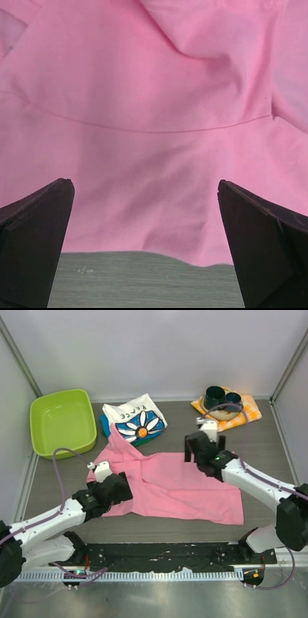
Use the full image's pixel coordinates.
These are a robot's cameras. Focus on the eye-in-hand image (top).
> How far does the camera sit from the surface at (214, 220)?
8.7 in
> How far does the surface at (88, 172) lie from the point of view of this shot?
7.6 in
> Any idea how far the surface at (214, 220) is from the surface at (252, 217)?
4.9 in
